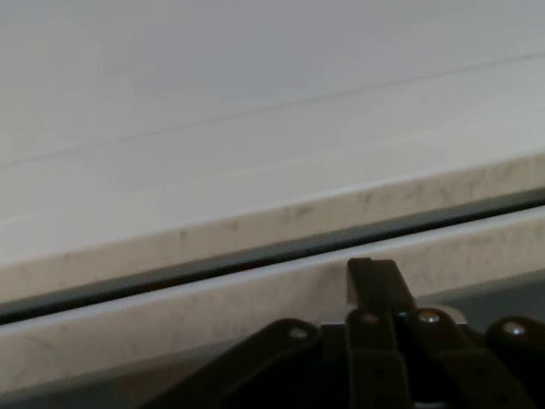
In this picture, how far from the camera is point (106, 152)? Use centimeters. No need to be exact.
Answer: 24 cm
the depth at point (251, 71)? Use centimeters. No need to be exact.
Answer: 28 cm
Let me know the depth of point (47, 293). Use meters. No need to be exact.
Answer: 0.21 m
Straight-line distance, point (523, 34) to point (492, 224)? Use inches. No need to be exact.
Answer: 4 in
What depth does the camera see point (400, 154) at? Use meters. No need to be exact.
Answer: 0.22 m
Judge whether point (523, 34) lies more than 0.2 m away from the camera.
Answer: yes
